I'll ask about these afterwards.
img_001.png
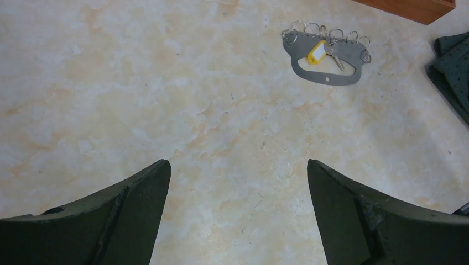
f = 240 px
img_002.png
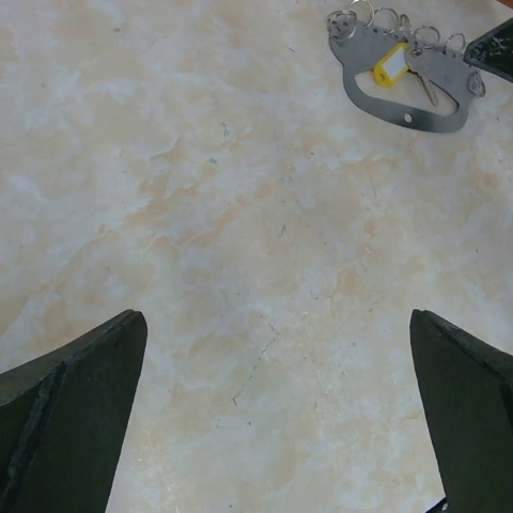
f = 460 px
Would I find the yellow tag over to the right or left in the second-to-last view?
right
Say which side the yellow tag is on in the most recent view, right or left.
right
